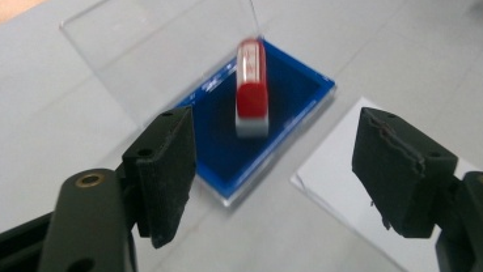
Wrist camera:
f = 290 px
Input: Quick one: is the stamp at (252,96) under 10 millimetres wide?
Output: no
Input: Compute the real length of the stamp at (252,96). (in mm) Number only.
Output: 68
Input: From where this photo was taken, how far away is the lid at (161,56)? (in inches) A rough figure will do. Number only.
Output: 9
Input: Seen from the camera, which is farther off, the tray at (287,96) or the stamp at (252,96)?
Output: tray
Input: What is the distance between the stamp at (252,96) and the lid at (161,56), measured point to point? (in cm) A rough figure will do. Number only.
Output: 11
